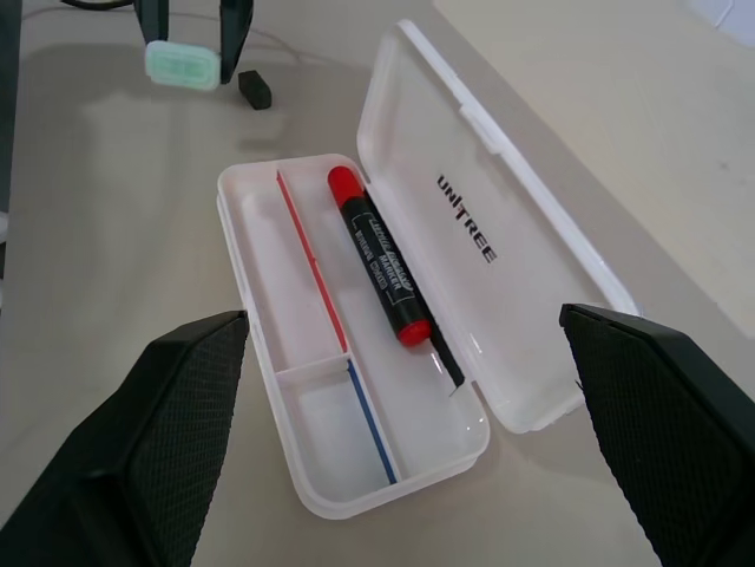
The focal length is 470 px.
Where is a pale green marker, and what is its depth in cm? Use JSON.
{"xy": [174, 64], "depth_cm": 22.5}
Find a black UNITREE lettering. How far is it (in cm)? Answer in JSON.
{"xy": [454, 197], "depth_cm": 22.2}
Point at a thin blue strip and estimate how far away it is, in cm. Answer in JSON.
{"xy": [352, 372], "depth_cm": 22.4}
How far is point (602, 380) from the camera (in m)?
0.086
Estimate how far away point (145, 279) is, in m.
0.246
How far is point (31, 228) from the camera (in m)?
0.255
